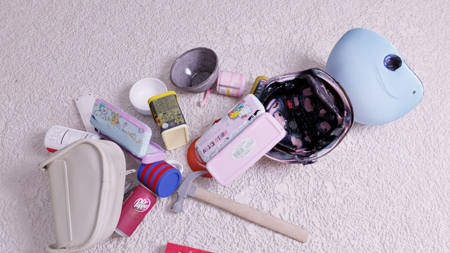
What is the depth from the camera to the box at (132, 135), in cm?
78.5
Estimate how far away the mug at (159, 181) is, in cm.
79.0
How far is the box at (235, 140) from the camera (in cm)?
76.6
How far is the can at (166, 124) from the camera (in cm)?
82.3
